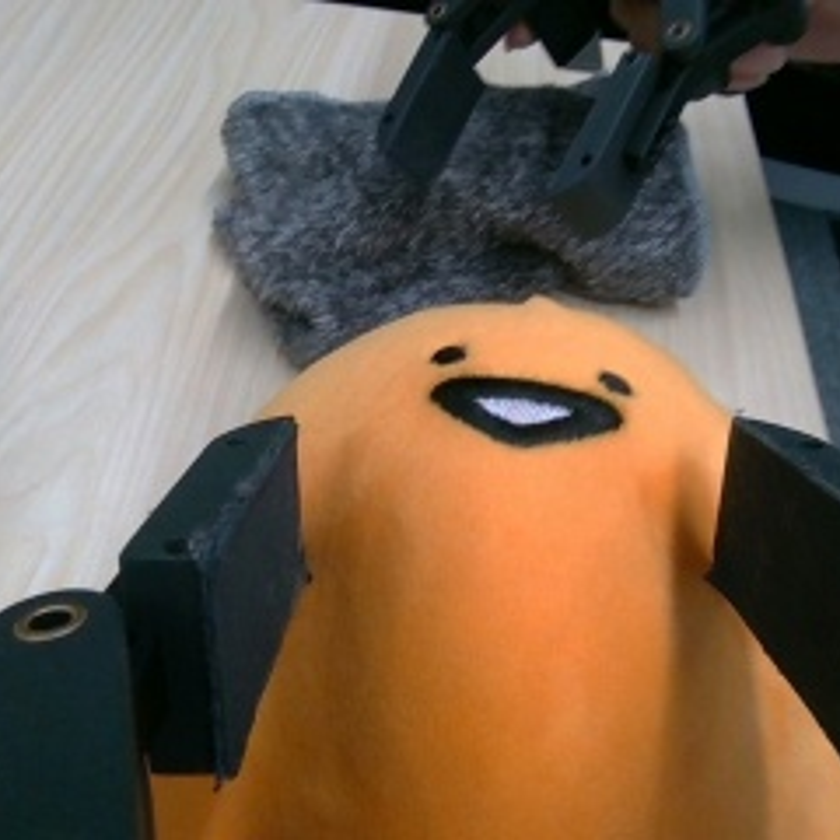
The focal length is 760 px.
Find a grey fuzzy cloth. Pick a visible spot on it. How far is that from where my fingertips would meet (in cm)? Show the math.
Where the fingertips would meet: pixel (509, 470), depth ≈ 11.4 cm
Grey fuzzy cloth: pixel (456, 218), depth ≈ 25.1 cm
Forward = object depth - fingertip depth = 25.1 - 11.4 = 13.7 cm
Right of the fingertips ≈ -0.6 cm
Down from the fingertips ≈ -7.4 cm
Distance = sqrt(forward^2 + right^2 + down^2) = sqrt(13.7^2 + (-0.6)^2 + (-7.4)^2) = 15.6 cm
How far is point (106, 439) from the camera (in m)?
0.229
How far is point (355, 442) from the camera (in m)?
0.096
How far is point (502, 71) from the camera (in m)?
0.385
